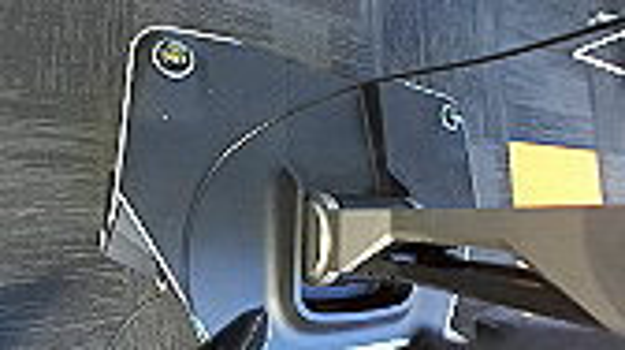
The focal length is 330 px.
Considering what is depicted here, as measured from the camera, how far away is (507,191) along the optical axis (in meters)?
1.180

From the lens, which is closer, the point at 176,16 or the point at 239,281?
the point at 239,281

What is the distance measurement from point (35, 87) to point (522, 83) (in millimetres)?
1501

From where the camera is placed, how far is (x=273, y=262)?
45.1 centimetres

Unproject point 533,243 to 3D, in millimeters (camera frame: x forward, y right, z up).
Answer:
(225, 153, -40)

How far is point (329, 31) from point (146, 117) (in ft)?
2.103

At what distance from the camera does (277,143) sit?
1.645ft

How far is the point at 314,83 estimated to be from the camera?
0.617 m

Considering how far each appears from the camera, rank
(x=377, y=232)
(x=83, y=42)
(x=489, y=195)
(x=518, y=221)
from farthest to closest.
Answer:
(x=489, y=195)
(x=83, y=42)
(x=377, y=232)
(x=518, y=221)

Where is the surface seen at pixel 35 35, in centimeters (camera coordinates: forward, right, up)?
(60.3, -49.6, 27.1)

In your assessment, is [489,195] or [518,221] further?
[489,195]

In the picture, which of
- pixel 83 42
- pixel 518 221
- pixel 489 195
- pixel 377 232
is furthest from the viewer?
pixel 489 195

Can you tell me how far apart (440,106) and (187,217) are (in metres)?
0.548

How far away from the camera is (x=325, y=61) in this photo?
2.930 feet

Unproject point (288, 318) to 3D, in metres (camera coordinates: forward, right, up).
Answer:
(0.438, -0.026, -0.176)

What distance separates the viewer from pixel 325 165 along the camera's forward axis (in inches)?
22.28

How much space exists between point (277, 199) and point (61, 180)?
0.438 m

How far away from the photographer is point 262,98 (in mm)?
509

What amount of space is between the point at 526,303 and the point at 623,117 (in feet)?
6.511

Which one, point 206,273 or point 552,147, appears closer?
point 206,273

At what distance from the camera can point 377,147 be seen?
614 mm

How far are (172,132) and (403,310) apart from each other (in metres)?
0.436

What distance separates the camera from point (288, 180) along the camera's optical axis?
48.0 cm
